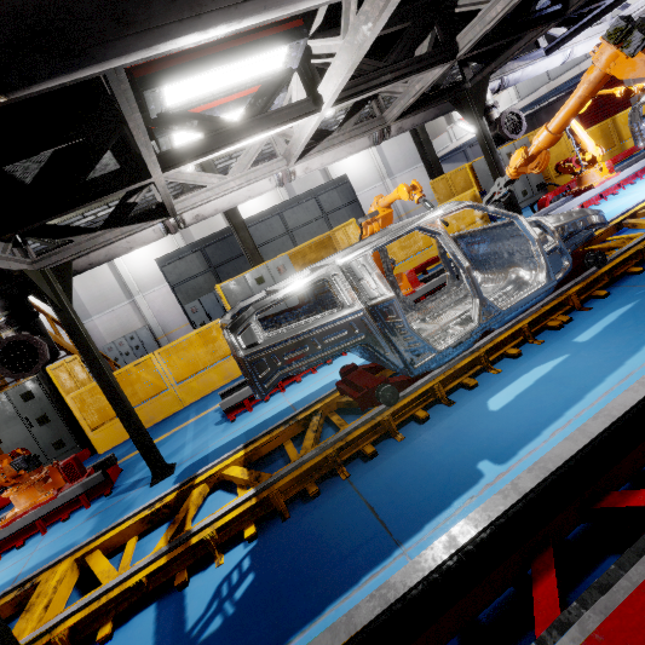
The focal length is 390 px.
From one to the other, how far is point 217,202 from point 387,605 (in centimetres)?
565

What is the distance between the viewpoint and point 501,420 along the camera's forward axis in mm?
3434

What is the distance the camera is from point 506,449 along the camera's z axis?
309 centimetres

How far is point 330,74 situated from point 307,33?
45 cm

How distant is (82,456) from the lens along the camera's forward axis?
6.95 meters

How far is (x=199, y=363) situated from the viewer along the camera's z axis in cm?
943

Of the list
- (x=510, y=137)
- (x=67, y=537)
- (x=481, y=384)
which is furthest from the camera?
(x=510, y=137)

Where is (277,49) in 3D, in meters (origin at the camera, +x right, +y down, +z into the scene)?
(-0.41, -2.50, 3.40)

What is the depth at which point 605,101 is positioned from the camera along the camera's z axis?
92.1 feet

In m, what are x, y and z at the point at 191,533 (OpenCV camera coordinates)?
(-1.17, 1.88, 3.62)

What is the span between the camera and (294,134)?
5293 mm

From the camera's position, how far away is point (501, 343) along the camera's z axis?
178 inches

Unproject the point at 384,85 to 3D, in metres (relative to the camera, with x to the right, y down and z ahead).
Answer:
(0.74, -2.84, 4.46)

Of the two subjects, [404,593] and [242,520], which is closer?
[404,593]

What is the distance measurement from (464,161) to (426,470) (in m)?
34.1

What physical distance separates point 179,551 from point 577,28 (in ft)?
33.2

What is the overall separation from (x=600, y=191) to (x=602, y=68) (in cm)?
768

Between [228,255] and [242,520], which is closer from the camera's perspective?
[242,520]

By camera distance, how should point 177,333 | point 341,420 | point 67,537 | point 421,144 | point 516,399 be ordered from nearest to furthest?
1. point 516,399
2. point 341,420
3. point 67,537
4. point 421,144
5. point 177,333

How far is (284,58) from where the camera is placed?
3.68m

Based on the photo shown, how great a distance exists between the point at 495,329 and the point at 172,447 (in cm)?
573

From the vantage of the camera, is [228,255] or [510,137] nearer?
[510,137]

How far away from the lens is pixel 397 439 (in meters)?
3.90
